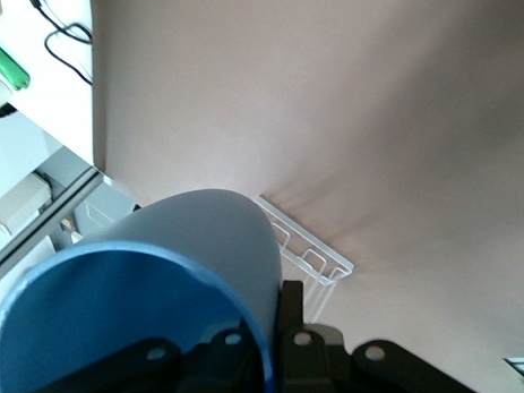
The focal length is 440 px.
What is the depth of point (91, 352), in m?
0.153
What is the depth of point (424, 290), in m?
0.783
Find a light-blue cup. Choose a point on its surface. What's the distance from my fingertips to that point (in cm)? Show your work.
Where the fingertips would meet: pixel (280, 306), depth ≈ 16.4 cm
Light-blue cup: pixel (189, 266), depth ≈ 11.2 cm
Forward = object depth - fingertip depth = 11.2 - 16.4 = -5.2 cm
Right of the fingertips ≈ -2.0 cm
Down from the fingertips ≈ -2.9 cm
Straight-line distance = sqrt(forward^2 + right^2 + down^2) = sqrt((-5.2)^2 + (-2.0)^2 + (-2.9)^2) = 6.3 cm
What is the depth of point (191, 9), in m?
0.569
